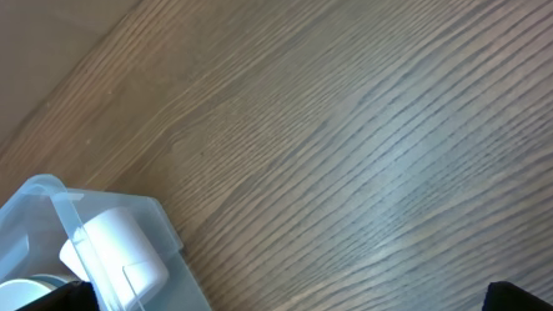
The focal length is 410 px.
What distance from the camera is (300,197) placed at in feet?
1.264

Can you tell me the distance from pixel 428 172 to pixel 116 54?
38.3 centimetres

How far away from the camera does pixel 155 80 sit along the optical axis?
466mm

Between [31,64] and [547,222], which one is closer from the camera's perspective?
[547,222]

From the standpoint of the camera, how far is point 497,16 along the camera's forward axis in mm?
325

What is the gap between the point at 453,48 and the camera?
33.8cm

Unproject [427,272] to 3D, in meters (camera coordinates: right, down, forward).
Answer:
(0.126, 0.098, 0.335)

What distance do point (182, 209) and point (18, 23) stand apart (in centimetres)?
26.4

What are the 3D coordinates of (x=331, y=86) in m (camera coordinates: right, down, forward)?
(0.052, -0.064, 0.379)

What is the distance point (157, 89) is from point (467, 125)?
1.068ft

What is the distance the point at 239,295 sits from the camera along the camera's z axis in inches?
15.95

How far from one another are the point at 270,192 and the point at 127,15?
28.3 cm

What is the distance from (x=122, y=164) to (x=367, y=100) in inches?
11.52

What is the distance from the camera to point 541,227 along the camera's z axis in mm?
304

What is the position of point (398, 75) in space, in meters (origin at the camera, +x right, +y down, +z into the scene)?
(0.108, -0.070, 0.355)

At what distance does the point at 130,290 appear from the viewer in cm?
32.2

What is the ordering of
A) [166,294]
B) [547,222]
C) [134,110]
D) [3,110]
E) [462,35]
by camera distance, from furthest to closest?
[3,110]
[134,110]
[166,294]
[462,35]
[547,222]

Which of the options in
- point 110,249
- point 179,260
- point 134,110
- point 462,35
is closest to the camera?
point 462,35

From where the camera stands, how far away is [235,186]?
0.415 m

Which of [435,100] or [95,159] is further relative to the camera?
[95,159]

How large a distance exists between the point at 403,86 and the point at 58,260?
39.2cm

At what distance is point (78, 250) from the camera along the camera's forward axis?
309mm
